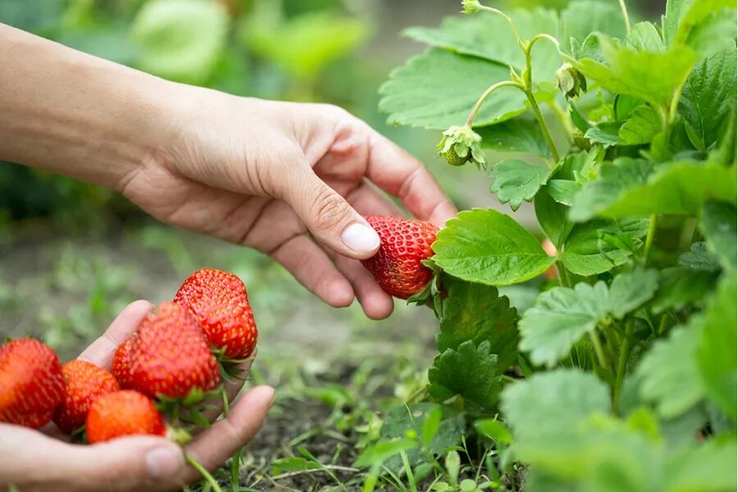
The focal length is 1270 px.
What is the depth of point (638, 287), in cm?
59.8
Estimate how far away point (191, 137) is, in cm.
76.3
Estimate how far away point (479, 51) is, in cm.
78.8
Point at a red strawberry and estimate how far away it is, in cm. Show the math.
Position in the image: (170, 355)
Opposite edges: (156, 310), (184, 396)
Size in the image = sqrt((184 - 156)**2 + (396 - 310)**2) = 90 px
Actual size ~ 4.5 cm
Depth = focal length * actual size / size in the image = 1270 * 4.5 / 90 = 63.5 cm
